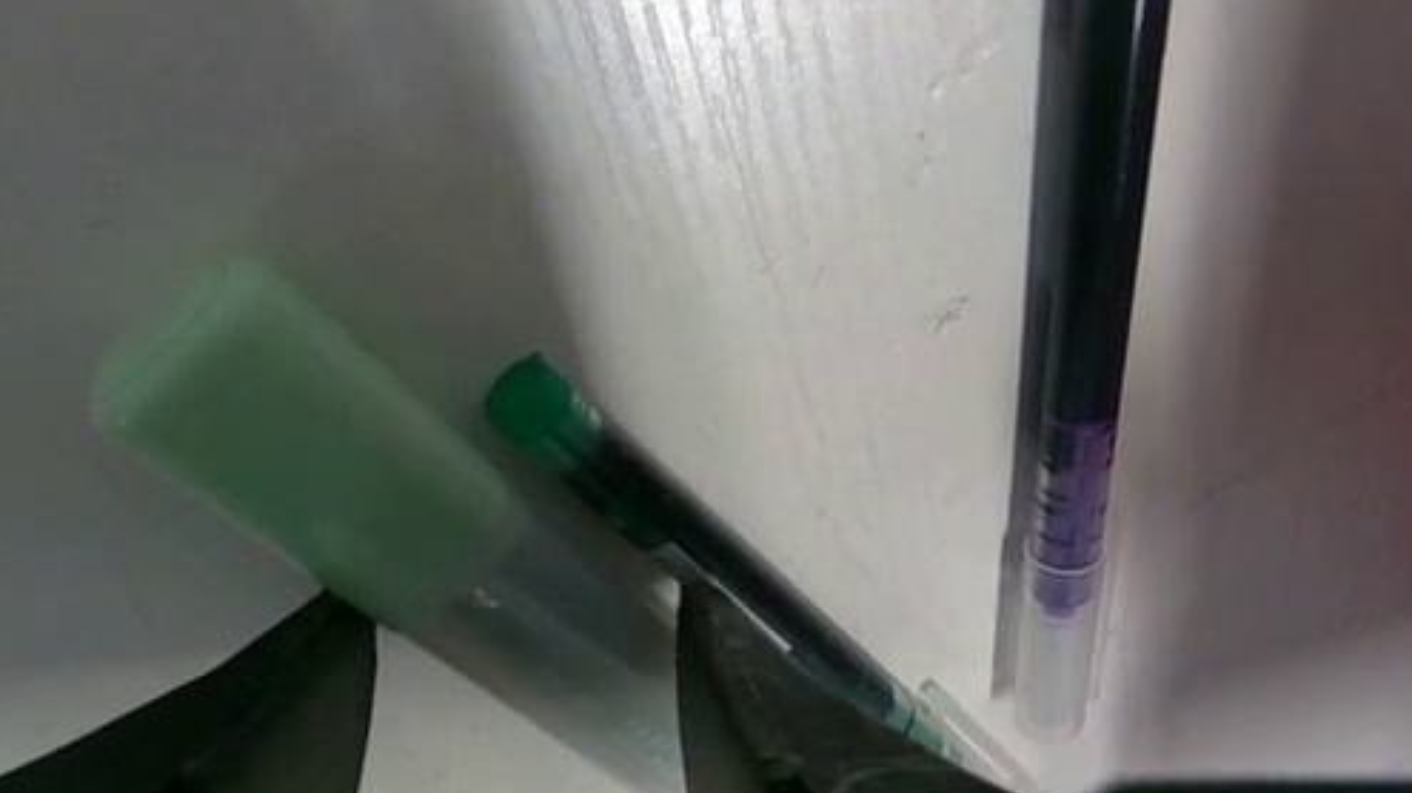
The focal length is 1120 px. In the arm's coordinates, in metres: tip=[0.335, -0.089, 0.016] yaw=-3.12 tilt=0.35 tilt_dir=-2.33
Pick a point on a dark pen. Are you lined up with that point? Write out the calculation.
Dark pen: pixel (1082, 272)
Where the gripper would land: (520, 607)
Gap right in the image ≈ 0.069 m
Gap up in the image ≈ 0.044 m
Image right, in the arm's axes = (cos(yaw), sin(yaw)) = (cos(-3.12), sin(-3.12)) = (-1.000, -0.022)
Image up, in the arm's axes = (-sin(yaw), cos(yaw)) = (0.022, -1.000)
Move = gap right × image right + gap up × image up = 0.069 × (-1.000, -0.022) + 0.044 × (0.022, -1.000) = (-0.068, -0.046) m
Target = tip + move = (0.335, -0.089) + (-0.068, -0.046) = (0.267, -0.135) m
Length of the move = √((-0.068)² + (-0.046)²) = 0.082 m
Lined up (within 0.02 m)? 0.082 ≥ 0.02, so no
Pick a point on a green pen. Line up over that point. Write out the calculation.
Green pen: pixel (668, 534)
Where the gripper would land: (520, 607)
Gap right in the image ≈ 0.021 m
Gap up in the image ≈ 0.009 m
Image right, in the arm's axes = (cos(yaw), sin(yaw)) = (cos(-3.12), sin(-3.12)) = (-1.000, -0.022)
Image up, in the arm's axes = (-sin(yaw), cos(yaw)) = (0.022, -1.000)
Move = gap right × image right + gap up × image up = 0.021 × (-1.000, -0.022) + 0.009 × (0.022, -1.000) = (-0.021, -0.009) m
Target = tip + move = (0.335, -0.089) + (-0.021, -0.009) = (0.314, -0.098) m
Length of the move = √((-0.021)² + (-0.009)²) = 0.023 m
Lined up already (within 0.02 m)? 0.023 ≥ 0.02, so no
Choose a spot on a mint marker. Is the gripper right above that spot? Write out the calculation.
Mint marker: pixel (312, 457)
Where the gripper would land: (520, 607)
Gap right in the image ≈ -0.023 m
Gap up in the image ≈ 0.032 m
Image right, in the arm's axes = (cos(yaw), sin(yaw)) = (cos(-3.12), sin(-3.12)) = (-1.000, -0.022)
Image up, in the arm's axes = (-sin(yaw), cos(yaw)) = (0.022, -1.000)
Move = gap right × image right + gap up × image up = -0.023 × (-1.000, -0.022) + 0.032 × (0.022, -1.000) = (0.024, -0.031) m
Target = tip + move = (0.335, -0.089) + (0.024, -0.031) = (0.359, -0.120) m
Length of the move = √(0.024² + (-0.031)²) = 0.039 m
Lined up (within 0.02 m)? 0.039 ≥ 0.02, so no
